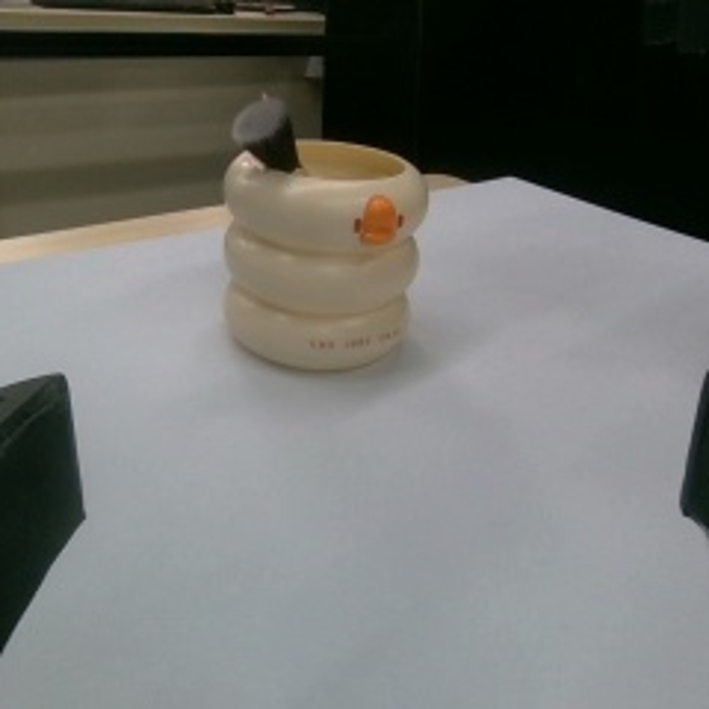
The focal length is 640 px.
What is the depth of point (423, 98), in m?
1.507
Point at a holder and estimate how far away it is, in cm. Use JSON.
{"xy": [323, 255], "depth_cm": 29.8}
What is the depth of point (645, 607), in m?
0.219
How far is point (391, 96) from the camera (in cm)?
148.6
